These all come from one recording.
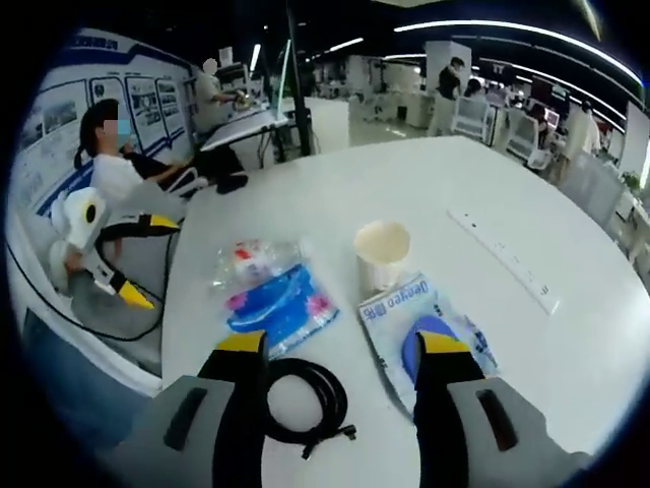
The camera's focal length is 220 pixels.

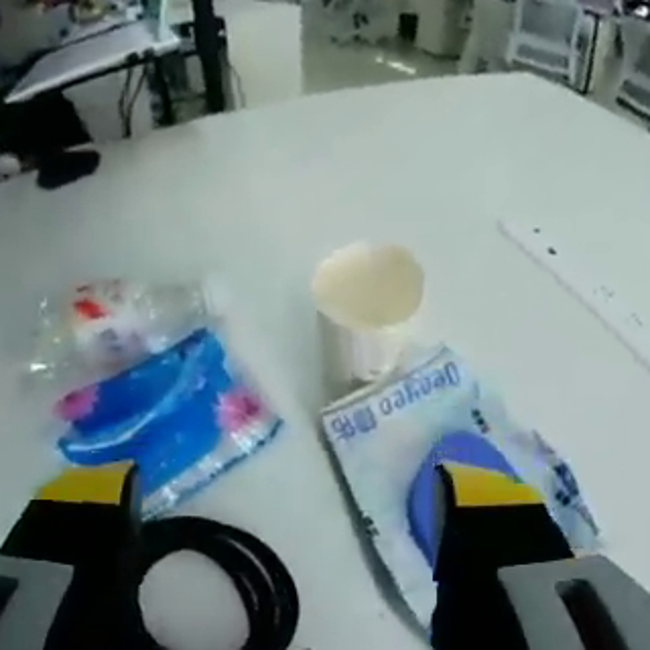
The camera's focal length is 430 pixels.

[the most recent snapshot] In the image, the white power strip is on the right.
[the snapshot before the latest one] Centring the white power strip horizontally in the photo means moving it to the left.
